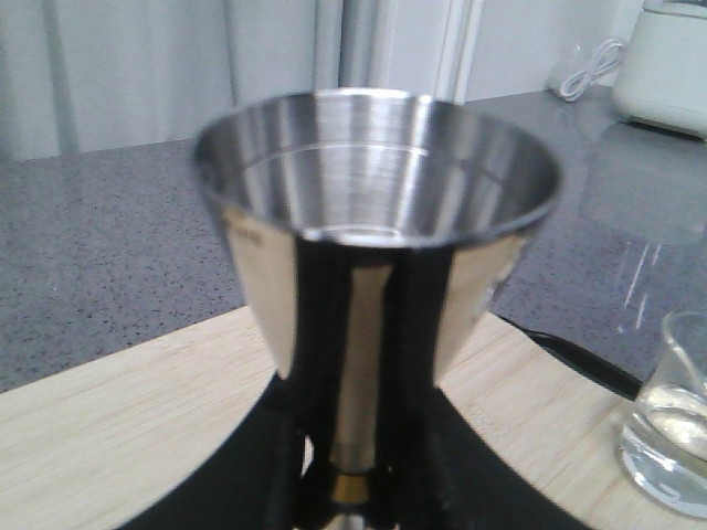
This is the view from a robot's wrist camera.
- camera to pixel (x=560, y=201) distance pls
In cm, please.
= 52.6
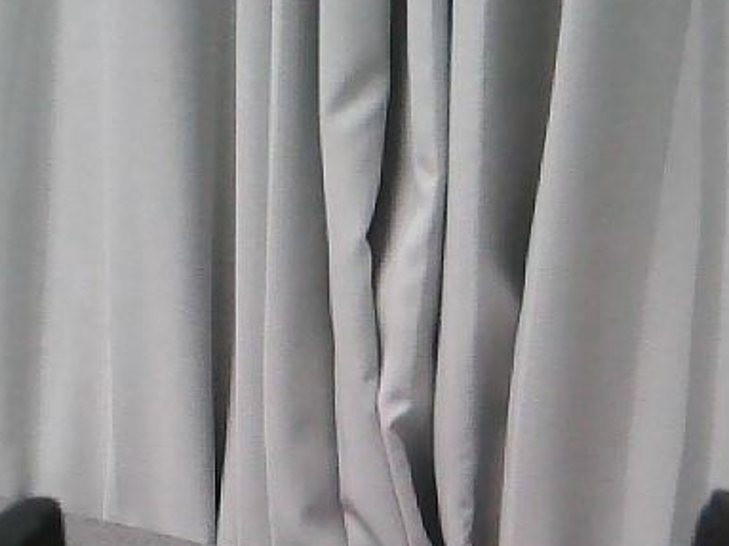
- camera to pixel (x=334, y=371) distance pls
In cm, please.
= 68.8
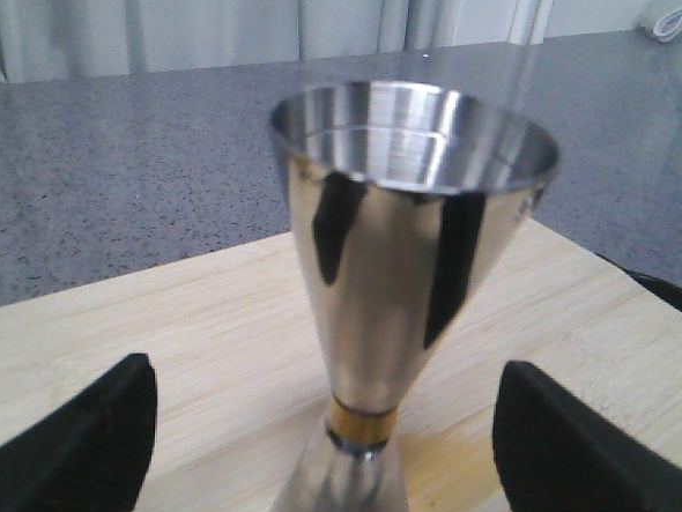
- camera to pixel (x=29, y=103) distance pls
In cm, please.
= 43.2
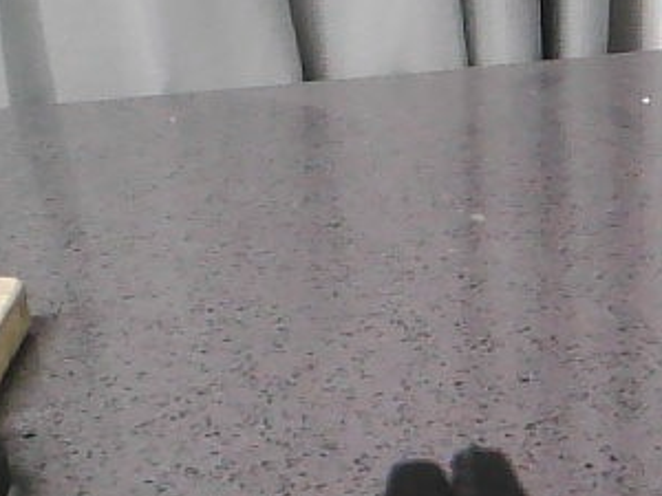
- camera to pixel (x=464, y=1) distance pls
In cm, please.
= 70.5
